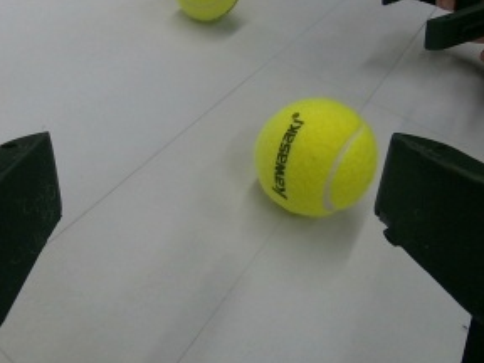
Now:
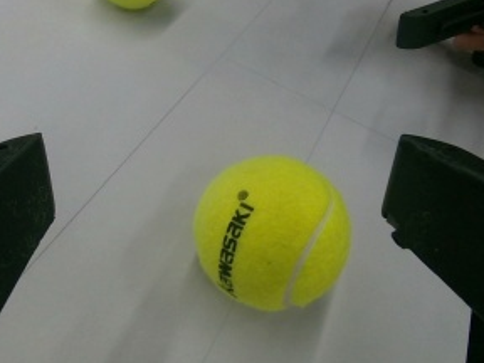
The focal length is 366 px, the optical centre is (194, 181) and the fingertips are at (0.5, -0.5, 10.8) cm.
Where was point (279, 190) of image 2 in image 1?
[324, 111]
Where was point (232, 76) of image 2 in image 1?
[283, 71]
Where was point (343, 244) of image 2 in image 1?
[371, 155]
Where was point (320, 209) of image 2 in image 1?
[354, 125]
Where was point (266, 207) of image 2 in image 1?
[313, 121]
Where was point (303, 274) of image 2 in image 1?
[339, 170]
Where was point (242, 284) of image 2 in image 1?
[292, 179]
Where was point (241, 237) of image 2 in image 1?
[293, 142]
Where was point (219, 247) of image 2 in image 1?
[276, 152]
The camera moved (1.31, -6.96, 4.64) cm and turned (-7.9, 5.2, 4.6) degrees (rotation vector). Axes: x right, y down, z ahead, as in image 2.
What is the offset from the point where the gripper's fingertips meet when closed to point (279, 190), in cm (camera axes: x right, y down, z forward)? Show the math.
Match in image 1: (324, 111)
Lens distortion: small
Corrected for the turn = (324, 111) rotated by (7.9, -5.2, -4.6) degrees = (284, 50)
Disparity in y = 50 − 190 = -140 px
Pixels from centre = 50 − 181 = -131 px
Depth = (focal length × move down − pixels from centre × move ahead) / disparity = (366 × (-6.96) − (-131) × 4.64) / (-140) = (-2547.36 − (-607.84)) / (-140) = -1939.52 / (-140) = 13.9 cm
Right of the camera = (x − centre x) × depth / focal length = (279 − 194) × 13.9 / 366 = 3.2 cm
Down from the camera = (y − centre y) × depth / focal length = (190 − 181) × 13.9 / 366 = 0.3 cm
From the fingertips = (right, down, depth) − fingertips = (3.2, 0.3, 13.9) − (0.5, -0.5, 10.8) = (2.7, 0.8, 3.1) cm
Would the fingertips close on that exact spot? no
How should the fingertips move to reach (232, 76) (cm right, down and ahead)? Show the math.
Match in image 1: (283, 71)
Lens distortion: small
Corrected for the turn = (283, 71) rotated by (7.9, -5.2, -4.6) degrees = (241, 10)
Disparity in y = 10 − 76 = -66 px
Pixels from centre = 10 − 181 = -171 px
Depth = (focal length × move down − pixels from centre × move ahead) / disparity = (366 × (-6.96) − (-171) × 4.64) / (-66) = (-2547.36 − (-793.44)) / (-66) = -1753.92 / (-66) = 26.6 cm
Right of the camera = (x − centre x) × depth / focal length = (232 − 194) × 26.6 / 366 = 2.8 cm
Down from the camera = (y − centre y) × depth / focal length = (76 − 181) × 26.6 / 366 = -7.6 cm
From the fingertips = (right, down, depth) − fingertips = (2.8, -7.6, 26.6) − (0.5, -0.5, 10.8) = (2.3, -7.1, 15.8) cm
Would the fingertips close on that exact spot? no
